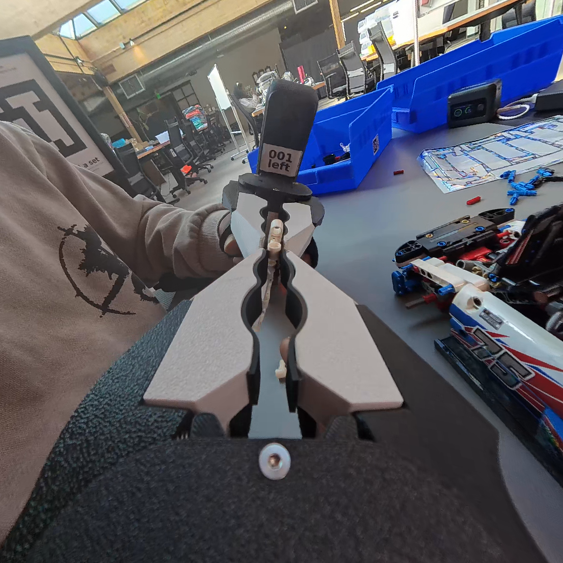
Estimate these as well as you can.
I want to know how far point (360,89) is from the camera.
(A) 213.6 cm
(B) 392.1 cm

B

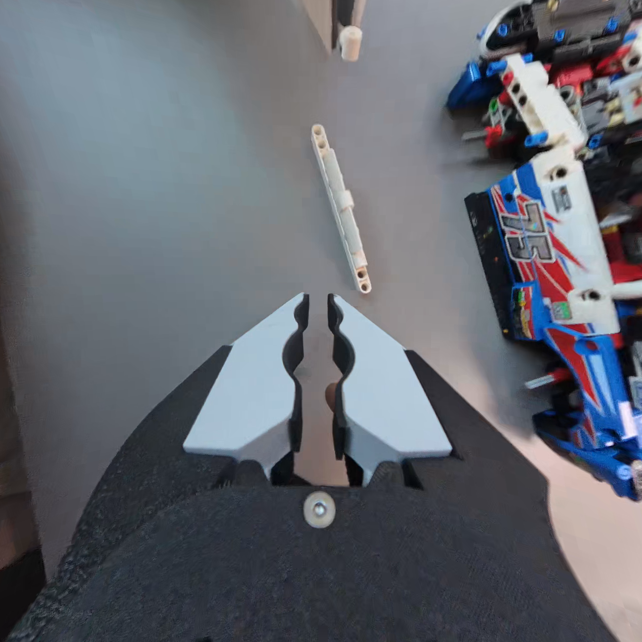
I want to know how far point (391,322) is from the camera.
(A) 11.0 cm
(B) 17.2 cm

B

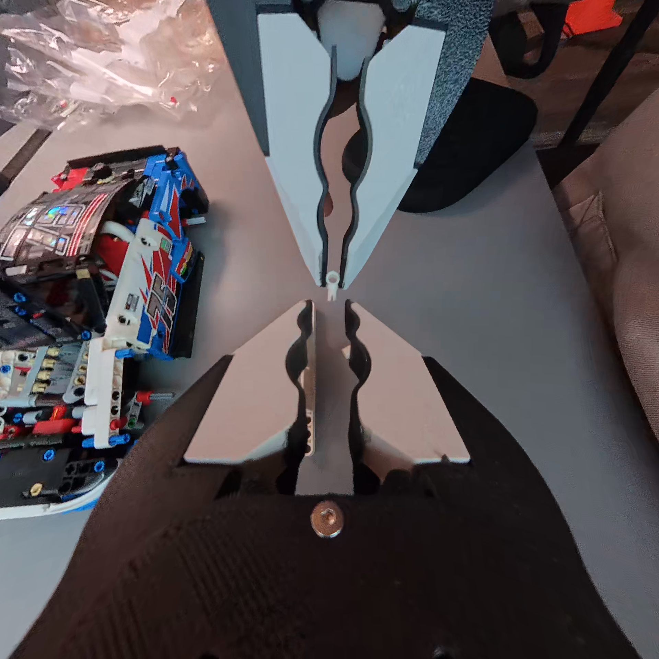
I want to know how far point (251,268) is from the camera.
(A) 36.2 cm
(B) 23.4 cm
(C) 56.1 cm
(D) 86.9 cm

B

